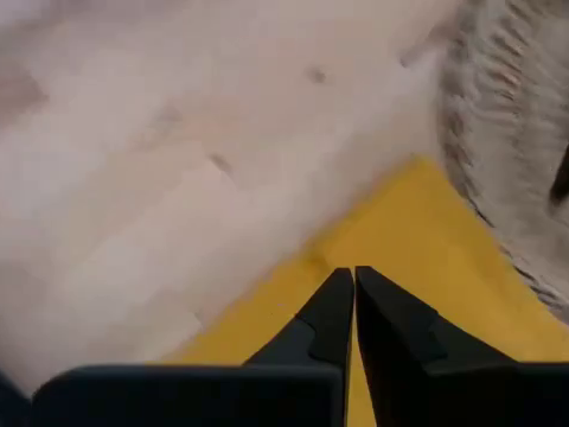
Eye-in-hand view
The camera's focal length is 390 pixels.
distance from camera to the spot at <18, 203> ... 243 millimeters
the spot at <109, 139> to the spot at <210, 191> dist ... 70 millimeters
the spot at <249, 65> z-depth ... 267 millimeters
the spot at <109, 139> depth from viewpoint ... 252 millimeters
